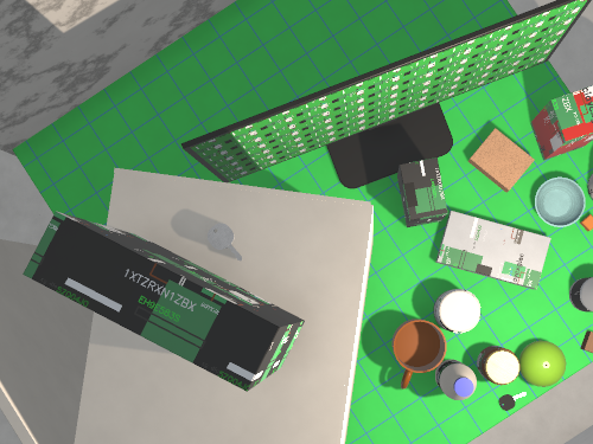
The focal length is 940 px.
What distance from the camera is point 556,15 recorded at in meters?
1.321

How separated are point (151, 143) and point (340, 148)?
0.353 m

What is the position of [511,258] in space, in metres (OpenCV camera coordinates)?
(0.382, 0.065, 1.649)

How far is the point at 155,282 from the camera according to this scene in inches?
29.11

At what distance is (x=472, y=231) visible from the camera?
5.443ft

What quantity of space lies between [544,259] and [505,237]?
79 mm

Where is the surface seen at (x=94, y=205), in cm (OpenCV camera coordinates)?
(-37.5, -3.0, 175.6)

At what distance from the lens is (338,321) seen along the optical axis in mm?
1001

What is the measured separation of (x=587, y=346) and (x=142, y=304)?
110.3 cm

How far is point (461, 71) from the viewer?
4.780 ft

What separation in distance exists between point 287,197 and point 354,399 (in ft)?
2.505

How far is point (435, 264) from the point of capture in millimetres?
1696

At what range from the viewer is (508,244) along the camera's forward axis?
1.652m

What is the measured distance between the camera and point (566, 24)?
1396 mm

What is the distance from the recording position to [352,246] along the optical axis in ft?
3.304

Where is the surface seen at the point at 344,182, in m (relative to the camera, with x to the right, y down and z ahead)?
(0.088, -0.071, 1.712)
